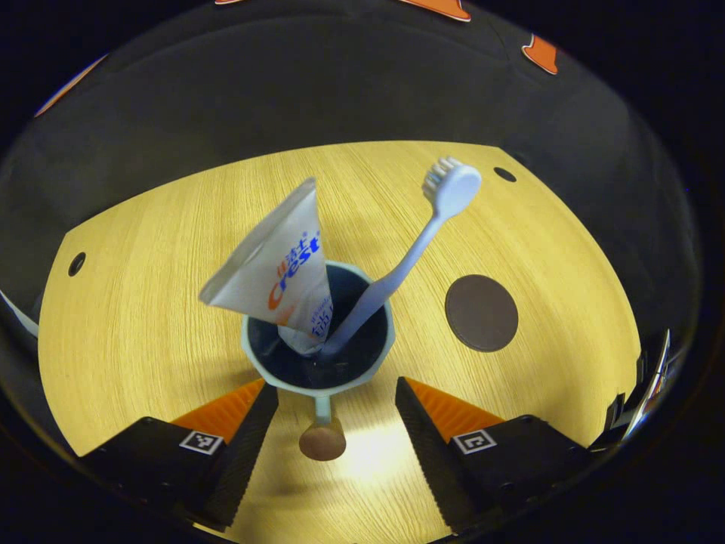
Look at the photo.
Q1. Find the real distance, not the image one, between the surface at (196,147) and the surface at (223,368). [inches] Tell me briefly.
A1. Somewhere around 15 inches.

Q2. What's the range from the camera to the surface at (327,183) in inches? Tell me briefly.
A2. The surface at (327,183) sits about 14 inches away.

Q3. Report the depth value at the surface at (236,110). [inches] Tell me briefly.
A3. The depth is 10 inches.

Q4. i need the depth for the surface at (223,368)
[inches] Tell me briefly.
A4. About 7 inches.

Q5. the depth at the surface at (163,153) in inches? Tell me briefly.
A5. 10 inches, roughly.

Q6. How far does the camera sit from the surface at (196,147) in inches? Tell me briefly.
A6. 11 inches.

Q7. I need to know: is the surface at (495,322) over 4 inches from the camera? Yes or no?
A7. Yes.

